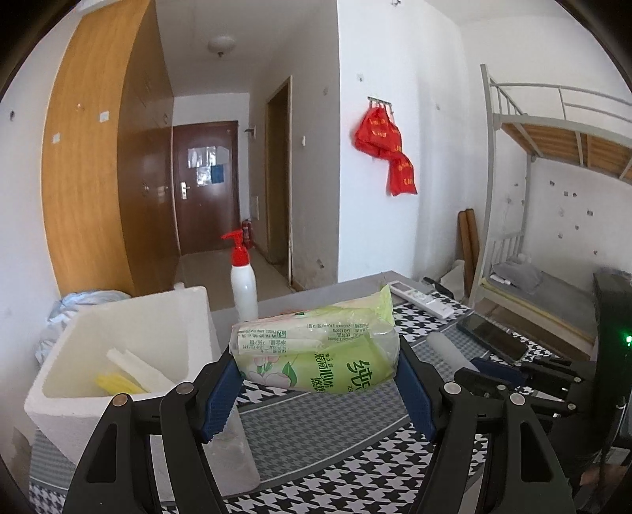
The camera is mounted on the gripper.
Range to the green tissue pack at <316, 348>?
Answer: About 10cm
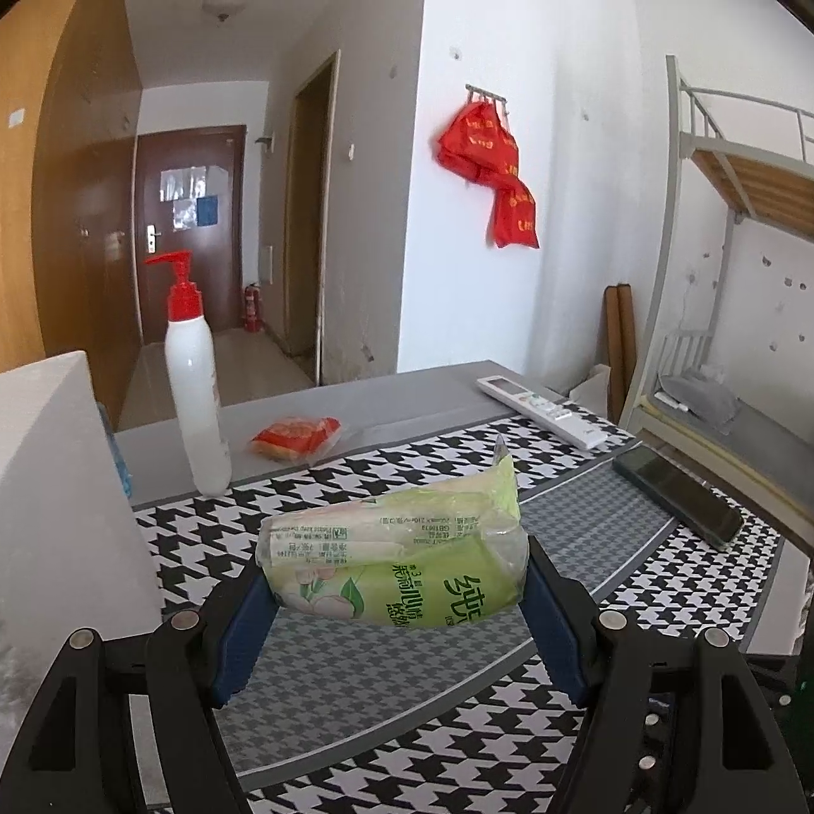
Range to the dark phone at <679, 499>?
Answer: About 32cm
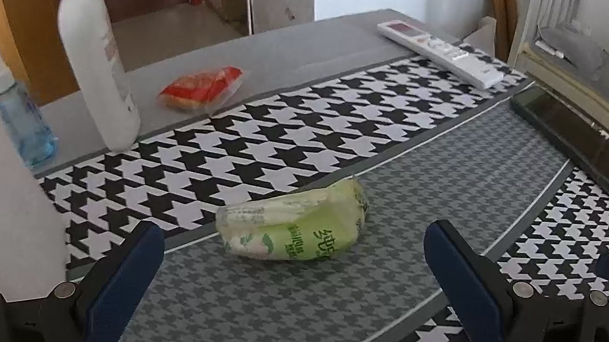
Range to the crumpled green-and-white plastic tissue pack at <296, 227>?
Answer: About 16cm
